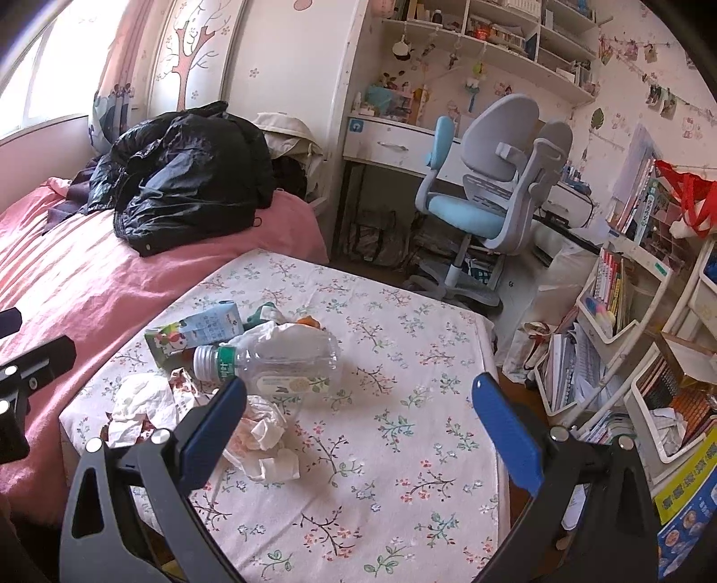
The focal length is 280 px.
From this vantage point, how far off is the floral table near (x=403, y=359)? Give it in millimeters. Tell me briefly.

377 mm or so.

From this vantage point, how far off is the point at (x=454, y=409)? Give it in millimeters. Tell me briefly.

312 mm or so.

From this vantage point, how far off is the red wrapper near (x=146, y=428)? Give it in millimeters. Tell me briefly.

180 mm or so.

